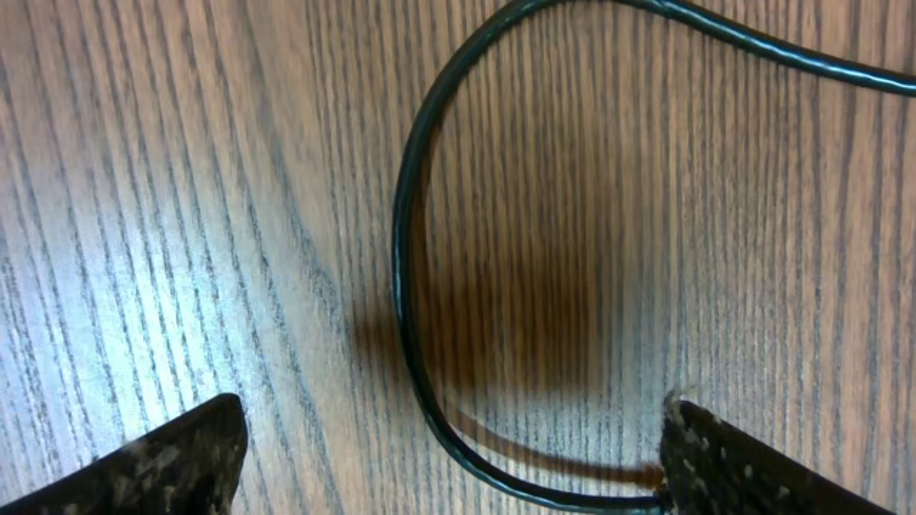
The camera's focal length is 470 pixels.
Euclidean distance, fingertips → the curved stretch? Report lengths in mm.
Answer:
121
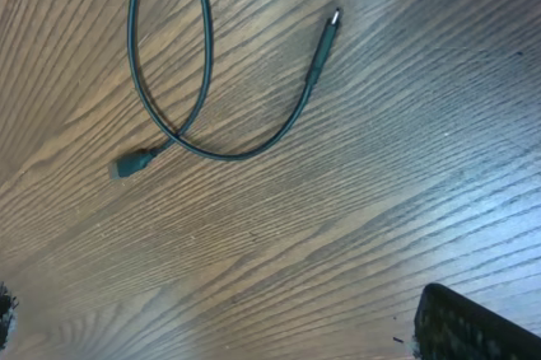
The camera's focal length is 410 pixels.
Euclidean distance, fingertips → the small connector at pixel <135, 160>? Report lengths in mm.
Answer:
229
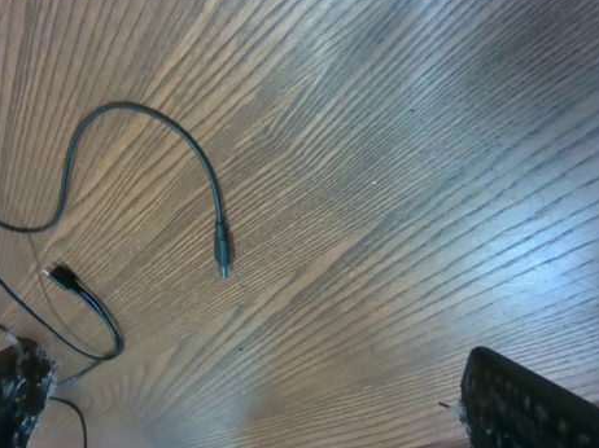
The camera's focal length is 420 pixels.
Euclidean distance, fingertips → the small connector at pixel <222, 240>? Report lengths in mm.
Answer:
229
